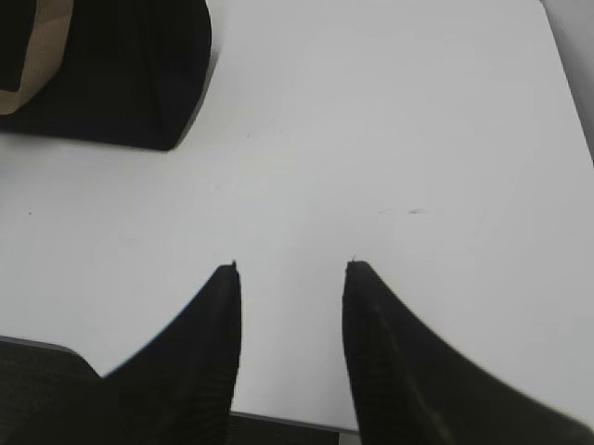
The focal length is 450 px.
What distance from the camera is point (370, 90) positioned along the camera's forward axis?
1.492ft

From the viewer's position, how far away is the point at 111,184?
1.260 feet

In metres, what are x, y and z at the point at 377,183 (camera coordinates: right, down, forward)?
(0.067, -0.020, 0.392)

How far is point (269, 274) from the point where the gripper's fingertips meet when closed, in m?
0.224

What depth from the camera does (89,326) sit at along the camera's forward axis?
0.318 m

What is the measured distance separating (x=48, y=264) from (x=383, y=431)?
1.081 feet

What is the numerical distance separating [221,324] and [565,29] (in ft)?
1.926

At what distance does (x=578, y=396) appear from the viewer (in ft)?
0.987

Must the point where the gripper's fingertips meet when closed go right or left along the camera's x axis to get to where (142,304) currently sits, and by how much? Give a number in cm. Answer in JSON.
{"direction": "left", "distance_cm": 11.1}

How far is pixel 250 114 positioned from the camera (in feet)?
1.419

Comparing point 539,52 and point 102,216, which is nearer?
point 102,216

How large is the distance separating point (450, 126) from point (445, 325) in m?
0.196

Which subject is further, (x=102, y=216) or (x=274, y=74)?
(x=274, y=74)

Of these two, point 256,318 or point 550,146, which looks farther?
point 550,146

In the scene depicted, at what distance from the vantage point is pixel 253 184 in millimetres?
388

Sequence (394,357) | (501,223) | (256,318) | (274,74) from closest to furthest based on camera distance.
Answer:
(394,357), (256,318), (501,223), (274,74)

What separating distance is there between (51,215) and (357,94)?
294 millimetres

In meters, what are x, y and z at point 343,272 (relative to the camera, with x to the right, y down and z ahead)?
(0.034, 0.050, 0.345)

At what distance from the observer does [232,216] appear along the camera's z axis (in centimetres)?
37.0

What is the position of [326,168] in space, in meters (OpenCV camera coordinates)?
(0.024, -0.033, 0.399)

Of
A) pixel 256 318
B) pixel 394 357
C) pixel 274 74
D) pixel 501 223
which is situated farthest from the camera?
pixel 274 74

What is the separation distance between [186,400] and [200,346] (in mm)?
16

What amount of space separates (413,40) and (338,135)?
0.165m

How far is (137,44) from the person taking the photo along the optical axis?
33.2 centimetres

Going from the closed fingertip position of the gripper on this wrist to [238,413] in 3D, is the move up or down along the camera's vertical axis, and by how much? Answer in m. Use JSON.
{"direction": "down", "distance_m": 0.106}

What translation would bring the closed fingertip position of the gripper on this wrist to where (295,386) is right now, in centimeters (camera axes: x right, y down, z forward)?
(-0.1, 9.3, 17.9)

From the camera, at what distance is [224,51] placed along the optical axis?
48.1 centimetres
